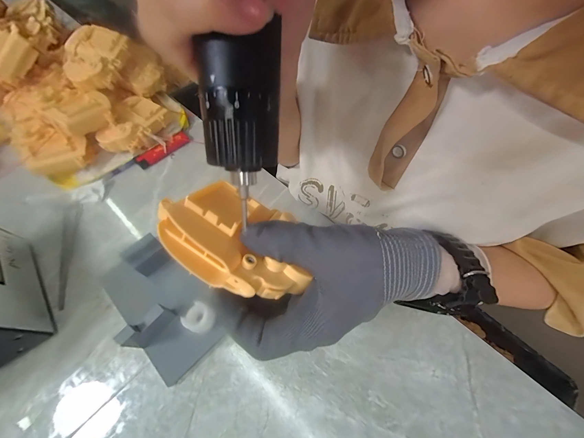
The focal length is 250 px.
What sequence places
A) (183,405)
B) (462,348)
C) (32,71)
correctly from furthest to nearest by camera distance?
1. (32,71)
2. (462,348)
3. (183,405)

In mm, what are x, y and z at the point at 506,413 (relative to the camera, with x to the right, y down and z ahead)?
(197, 178, 226)

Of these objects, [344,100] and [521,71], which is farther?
[344,100]

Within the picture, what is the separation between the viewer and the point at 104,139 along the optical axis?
322 mm

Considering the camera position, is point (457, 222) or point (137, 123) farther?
point (137, 123)

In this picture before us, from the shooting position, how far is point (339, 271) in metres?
0.132

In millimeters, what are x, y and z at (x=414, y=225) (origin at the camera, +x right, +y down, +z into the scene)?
(101, 5, 202)

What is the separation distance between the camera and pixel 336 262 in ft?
0.435

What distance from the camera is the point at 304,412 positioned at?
22.1 cm

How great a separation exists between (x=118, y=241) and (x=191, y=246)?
8.15 inches

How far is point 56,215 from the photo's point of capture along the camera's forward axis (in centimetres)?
30.5

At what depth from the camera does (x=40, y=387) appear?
0.727 ft

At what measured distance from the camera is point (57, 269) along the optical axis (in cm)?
27.5

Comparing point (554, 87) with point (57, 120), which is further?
point (57, 120)

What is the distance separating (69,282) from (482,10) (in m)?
0.401

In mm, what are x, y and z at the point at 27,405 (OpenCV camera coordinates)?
(-232, 164, 216)

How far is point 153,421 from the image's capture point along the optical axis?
215 mm

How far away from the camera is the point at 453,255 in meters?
0.161

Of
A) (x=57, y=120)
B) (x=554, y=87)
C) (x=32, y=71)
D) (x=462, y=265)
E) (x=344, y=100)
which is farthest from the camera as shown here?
(x=32, y=71)

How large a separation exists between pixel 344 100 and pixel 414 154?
0.068 metres

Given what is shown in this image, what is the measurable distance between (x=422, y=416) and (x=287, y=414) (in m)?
0.122

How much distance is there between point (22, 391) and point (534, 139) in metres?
0.433

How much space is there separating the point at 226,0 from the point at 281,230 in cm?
9.8
